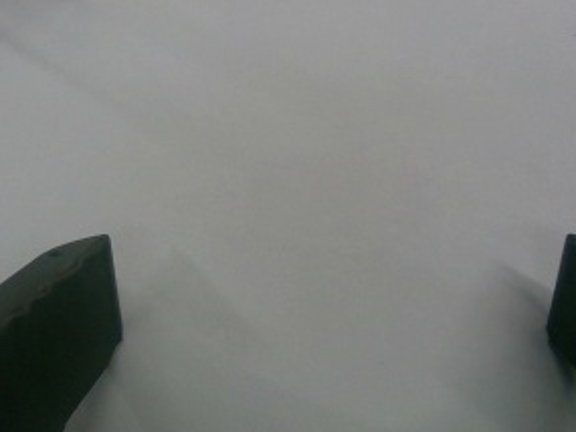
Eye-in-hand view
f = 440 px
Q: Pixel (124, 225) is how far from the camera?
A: 110 mm
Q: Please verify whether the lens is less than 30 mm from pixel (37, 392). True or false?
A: False
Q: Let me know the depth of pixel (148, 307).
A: 100 mm
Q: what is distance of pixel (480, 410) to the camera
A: 90 mm
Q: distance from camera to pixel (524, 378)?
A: 92 mm
